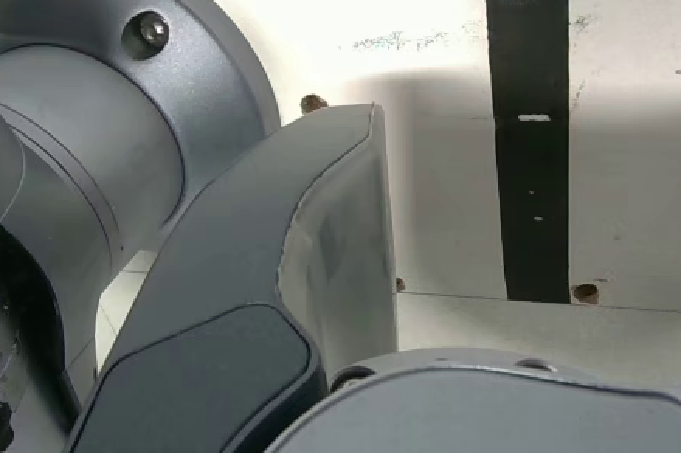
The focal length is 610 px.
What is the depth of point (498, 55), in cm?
15.7
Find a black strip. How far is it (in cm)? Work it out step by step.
Position in the image: (529, 42)
Endpoints: (488, 49), (568, 48)
Size in pixels = √((568 − 488)² + (49 − 48)²) = 80 px
Actual size ≈ 2.0 cm
Distance from the camera = focal length × actual size / size in pixels = 610 × 2.0 / 80 = 15.2 cm
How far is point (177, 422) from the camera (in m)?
0.06
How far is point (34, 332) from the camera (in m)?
0.13
